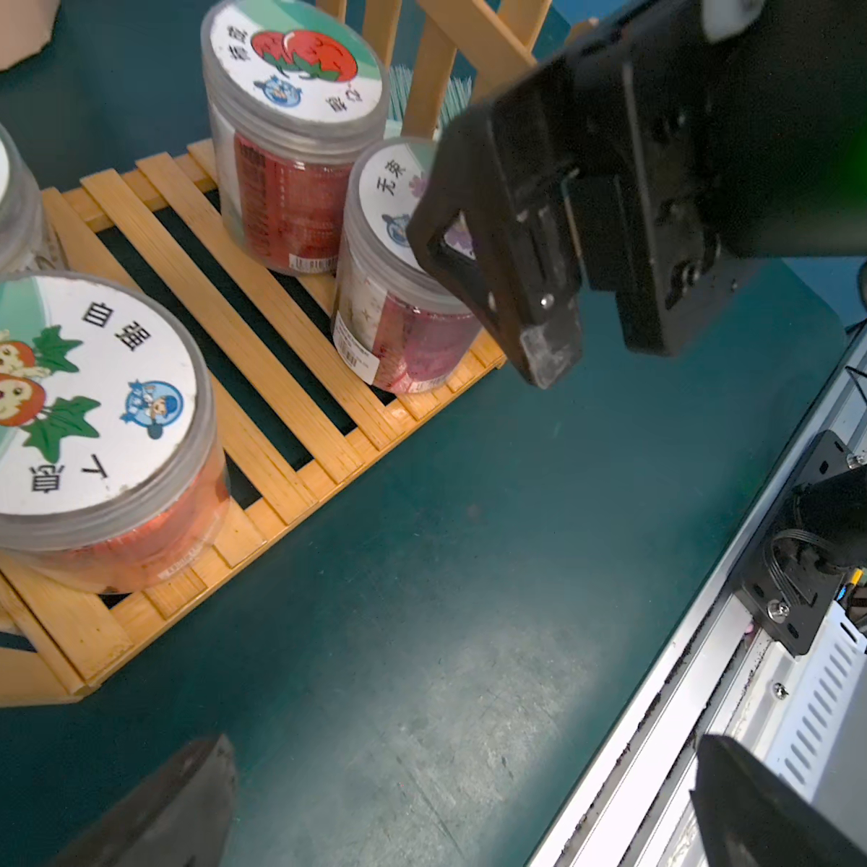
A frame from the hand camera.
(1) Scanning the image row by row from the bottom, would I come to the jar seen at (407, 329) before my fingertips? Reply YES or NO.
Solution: NO.
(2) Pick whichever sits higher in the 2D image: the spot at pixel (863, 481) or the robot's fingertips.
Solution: The spot at pixel (863, 481).
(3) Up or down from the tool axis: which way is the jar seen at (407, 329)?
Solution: up
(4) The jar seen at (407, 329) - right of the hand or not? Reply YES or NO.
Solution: NO.
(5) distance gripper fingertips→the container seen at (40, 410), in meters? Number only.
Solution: 0.143
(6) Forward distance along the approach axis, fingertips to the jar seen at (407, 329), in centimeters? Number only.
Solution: 17.0
